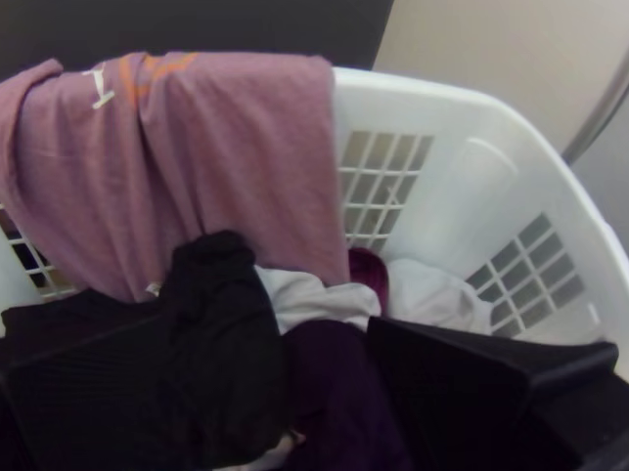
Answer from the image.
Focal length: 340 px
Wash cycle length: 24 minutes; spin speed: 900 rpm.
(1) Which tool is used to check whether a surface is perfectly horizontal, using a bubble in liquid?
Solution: A spirit level
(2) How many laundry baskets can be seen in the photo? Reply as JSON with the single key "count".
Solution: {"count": 1}
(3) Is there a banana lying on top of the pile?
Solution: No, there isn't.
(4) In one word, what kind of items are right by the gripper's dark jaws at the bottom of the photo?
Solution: Clothes
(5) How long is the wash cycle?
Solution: The wash cycle is 24 minutes long.
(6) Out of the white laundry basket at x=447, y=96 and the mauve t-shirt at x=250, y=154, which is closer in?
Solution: mauve t-shirt
